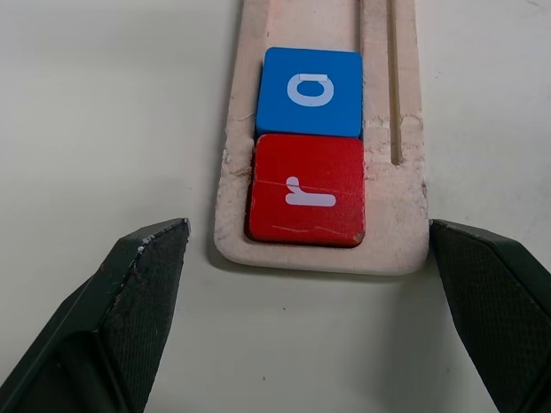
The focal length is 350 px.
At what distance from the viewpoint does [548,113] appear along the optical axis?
4.48 inches

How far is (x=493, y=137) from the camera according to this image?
0.364ft

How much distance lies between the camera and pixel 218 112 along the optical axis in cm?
11.5

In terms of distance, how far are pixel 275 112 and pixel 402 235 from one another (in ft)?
0.167

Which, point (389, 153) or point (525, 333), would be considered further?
point (389, 153)

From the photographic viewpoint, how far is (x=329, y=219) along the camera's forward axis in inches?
3.67

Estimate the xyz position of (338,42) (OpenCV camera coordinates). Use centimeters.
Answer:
(2.2, -5.8, 12.3)

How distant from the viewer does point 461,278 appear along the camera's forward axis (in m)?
0.083

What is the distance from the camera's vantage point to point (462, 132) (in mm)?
111

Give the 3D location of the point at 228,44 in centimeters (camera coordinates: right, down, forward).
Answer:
(-1.7, -5.8, 12.4)

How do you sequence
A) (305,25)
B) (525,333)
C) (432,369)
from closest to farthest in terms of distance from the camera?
1. (525,333)
2. (432,369)
3. (305,25)

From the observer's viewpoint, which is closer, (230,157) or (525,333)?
(525,333)

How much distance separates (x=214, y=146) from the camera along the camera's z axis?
11.2cm

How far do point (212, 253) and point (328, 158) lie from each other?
0.043 m

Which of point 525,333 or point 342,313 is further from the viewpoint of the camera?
point 342,313

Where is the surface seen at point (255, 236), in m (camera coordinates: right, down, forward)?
(-0.005, 0.008, 0.094)

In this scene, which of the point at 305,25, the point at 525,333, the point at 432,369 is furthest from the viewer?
the point at 305,25

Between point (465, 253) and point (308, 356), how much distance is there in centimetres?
4.7

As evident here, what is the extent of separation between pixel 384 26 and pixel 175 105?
78mm

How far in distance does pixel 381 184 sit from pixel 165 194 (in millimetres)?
65

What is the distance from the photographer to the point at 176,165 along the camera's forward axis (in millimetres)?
110

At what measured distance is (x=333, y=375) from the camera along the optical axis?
9.1 cm

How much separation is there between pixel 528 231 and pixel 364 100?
0.207 feet
